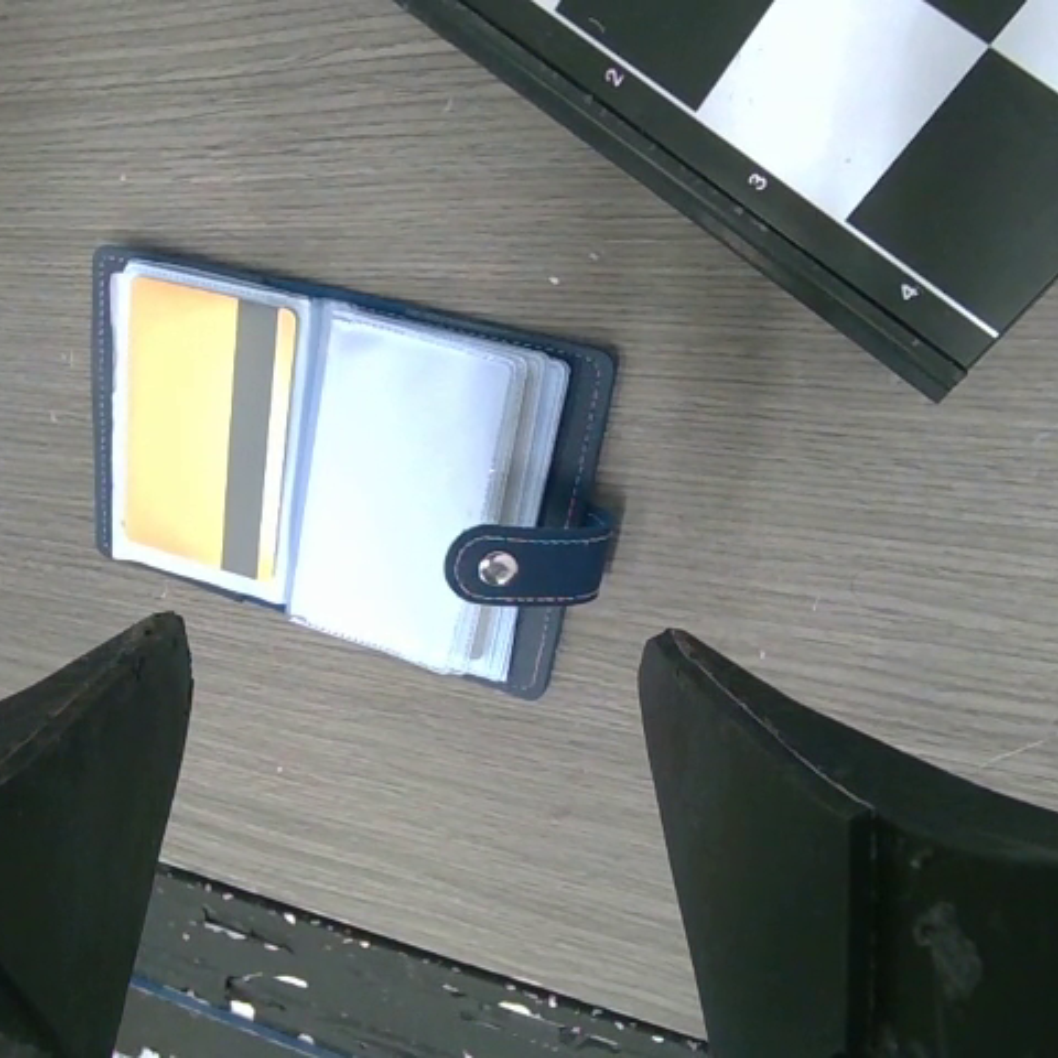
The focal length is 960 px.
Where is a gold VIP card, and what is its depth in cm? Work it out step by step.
Pixel: (210, 342)
Edge pixels: (189, 561), (212, 289)
Size in pixels = √((212 - 189)² + (561 - 289)²) = 273 px
Physical size ≈ 8.6 cm
Distance = focal length × physical size / size in pixels = 960 × 8.6 / 273 = 30.2 cm
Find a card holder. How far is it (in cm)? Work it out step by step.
Pixel: (366, 512)
Edge pixels: (301, 623), (376, 298)
Size in pixels = √((376 - 301)² + (623 - 298)²) = 334 px
Physical size ≈ 9.9 cm
Distance = focal length × physical size / size in pixels = 960 × 9.9 / 334 = 28.5 cm
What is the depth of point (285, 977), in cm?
36.4
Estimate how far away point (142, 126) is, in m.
0.278
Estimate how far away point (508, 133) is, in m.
0.237
